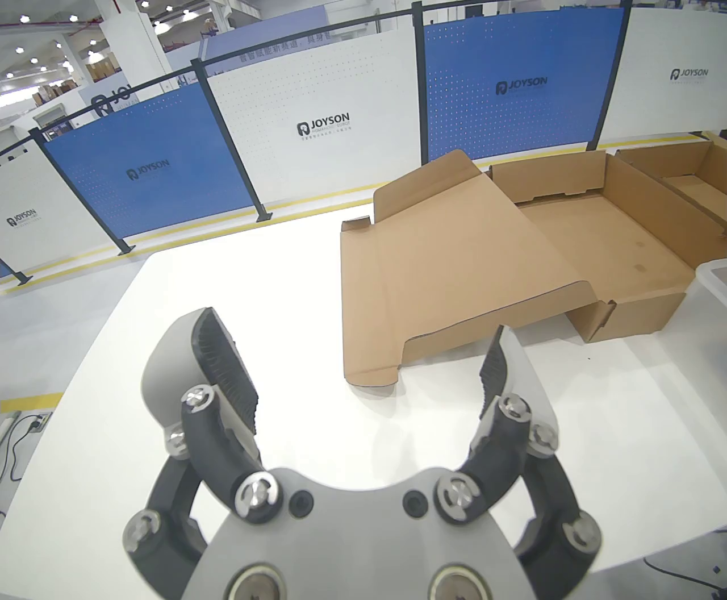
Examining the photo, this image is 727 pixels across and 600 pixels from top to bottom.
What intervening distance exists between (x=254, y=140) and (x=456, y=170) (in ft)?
7.146

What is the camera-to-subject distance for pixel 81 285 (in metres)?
2.399

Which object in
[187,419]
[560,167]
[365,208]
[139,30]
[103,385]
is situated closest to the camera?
[187,419]

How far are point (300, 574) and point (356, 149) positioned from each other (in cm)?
251.2

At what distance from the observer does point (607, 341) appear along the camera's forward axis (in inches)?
11.28

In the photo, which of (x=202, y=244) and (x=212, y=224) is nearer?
(x=202, y=244)

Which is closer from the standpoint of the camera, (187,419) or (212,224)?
(187,419)

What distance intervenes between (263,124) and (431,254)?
87.96 inches

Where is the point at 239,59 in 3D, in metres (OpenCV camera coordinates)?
(-0.795, -1.692, 1.718)

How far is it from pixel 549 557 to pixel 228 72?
2560mm

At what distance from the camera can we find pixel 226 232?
2405 mm

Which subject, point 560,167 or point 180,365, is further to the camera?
point 560,167

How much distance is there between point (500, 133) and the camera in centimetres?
212.1

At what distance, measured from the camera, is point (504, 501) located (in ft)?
0.707

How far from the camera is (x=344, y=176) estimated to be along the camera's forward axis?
2.315 metres

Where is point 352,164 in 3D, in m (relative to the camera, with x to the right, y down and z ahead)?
(-0.038, -1.231, 2.246)

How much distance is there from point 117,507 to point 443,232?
51.9cm

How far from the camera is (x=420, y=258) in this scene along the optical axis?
1.288 ft

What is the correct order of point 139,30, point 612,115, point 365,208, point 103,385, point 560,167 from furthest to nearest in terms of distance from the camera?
point 612,115
point 139,30
point 365,208
point 560,167
point 103,385

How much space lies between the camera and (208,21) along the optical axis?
200.2cm

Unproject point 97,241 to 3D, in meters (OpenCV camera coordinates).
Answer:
(-2.646, -0.720, 2.612)

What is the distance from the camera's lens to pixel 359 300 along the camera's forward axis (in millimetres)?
384

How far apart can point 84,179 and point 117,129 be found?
2.041ft
